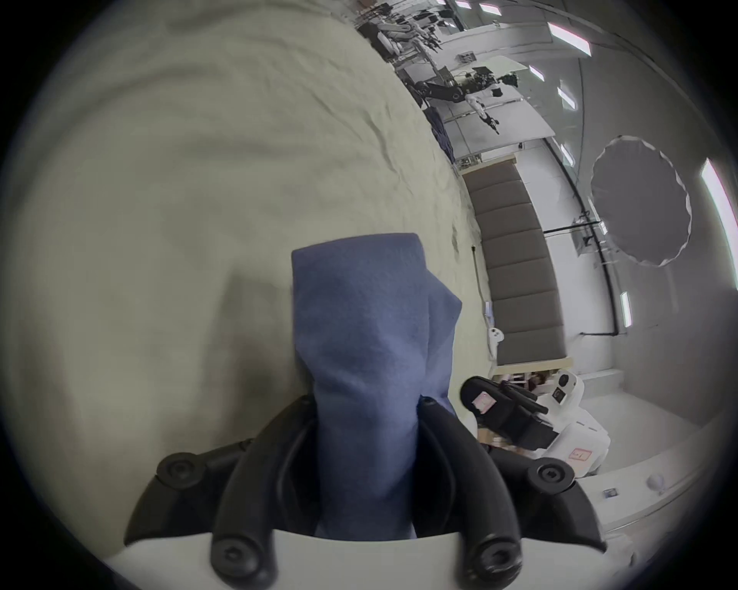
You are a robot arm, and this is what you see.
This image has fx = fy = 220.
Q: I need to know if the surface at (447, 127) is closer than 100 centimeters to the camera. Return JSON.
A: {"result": false}
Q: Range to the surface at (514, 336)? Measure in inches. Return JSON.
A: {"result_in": 33.9}
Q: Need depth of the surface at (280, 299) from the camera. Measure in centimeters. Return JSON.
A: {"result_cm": 10.9}
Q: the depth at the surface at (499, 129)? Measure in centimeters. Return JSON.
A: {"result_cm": 197.6}
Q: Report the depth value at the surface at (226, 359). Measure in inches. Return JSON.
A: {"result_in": 3.2}
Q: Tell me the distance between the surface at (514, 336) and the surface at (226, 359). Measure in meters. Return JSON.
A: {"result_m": 1.086}
